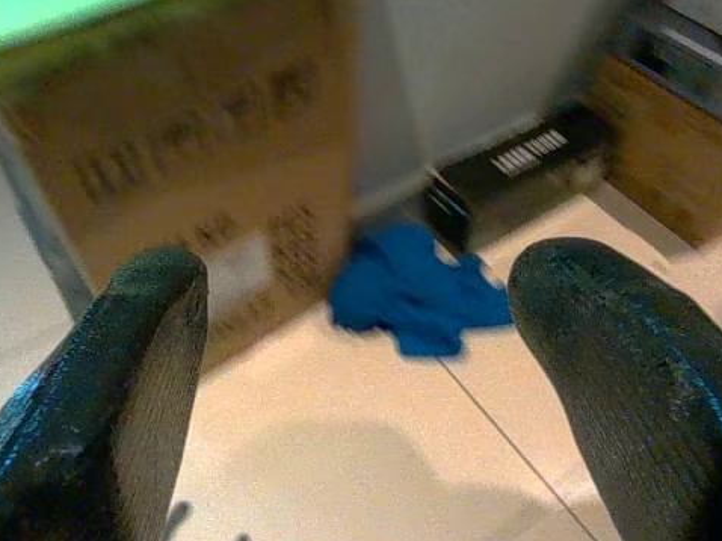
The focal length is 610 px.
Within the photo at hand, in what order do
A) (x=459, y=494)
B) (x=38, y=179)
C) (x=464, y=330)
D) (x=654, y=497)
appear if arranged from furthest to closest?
(x=464, y=330), (x=459, y=494), (x=38, y=179), (x=654, y=497)

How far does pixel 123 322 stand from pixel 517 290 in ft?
0.214

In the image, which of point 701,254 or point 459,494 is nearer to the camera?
point 459,494

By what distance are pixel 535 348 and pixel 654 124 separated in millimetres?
931

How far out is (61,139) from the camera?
1.477 ft

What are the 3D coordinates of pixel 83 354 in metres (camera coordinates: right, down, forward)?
(-0.031, 0.009, 0.067)

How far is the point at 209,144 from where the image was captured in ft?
1.791

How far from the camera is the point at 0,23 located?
0.347m

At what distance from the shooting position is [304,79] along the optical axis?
0.565 metres

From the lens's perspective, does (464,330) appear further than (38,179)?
Yes

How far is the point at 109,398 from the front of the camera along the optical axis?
63 millimetres

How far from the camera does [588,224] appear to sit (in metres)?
0.987

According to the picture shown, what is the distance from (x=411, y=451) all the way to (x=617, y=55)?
647mm

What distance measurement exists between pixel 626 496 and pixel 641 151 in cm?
98.4

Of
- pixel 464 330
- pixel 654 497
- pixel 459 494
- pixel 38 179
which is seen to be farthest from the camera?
pixel 464 330

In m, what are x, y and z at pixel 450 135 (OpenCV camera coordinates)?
(0.130, -0.198, 0.895)

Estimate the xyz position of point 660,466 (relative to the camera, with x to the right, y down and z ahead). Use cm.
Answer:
(3.3, 2.2, 7.1)

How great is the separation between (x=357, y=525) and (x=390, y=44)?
55.6 centimetres

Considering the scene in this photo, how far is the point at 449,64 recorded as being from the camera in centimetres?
78.5

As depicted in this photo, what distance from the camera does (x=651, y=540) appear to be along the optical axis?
7.5cm

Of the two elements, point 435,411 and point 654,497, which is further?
point 435,411

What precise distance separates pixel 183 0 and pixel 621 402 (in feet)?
1.456

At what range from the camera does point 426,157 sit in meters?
0.900
